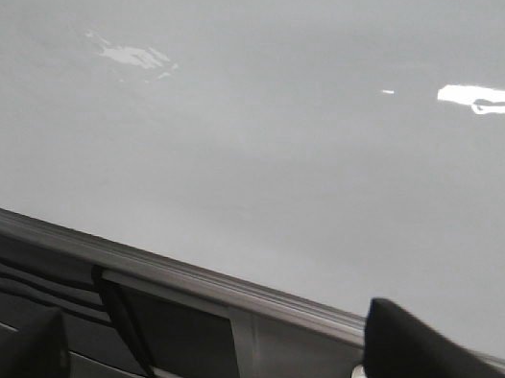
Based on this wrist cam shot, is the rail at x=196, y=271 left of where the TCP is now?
Yes
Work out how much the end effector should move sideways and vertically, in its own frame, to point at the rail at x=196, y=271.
1.3 cm left, then 7.8 cm down
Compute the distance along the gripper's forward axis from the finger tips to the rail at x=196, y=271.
Approximately 18.1 cm
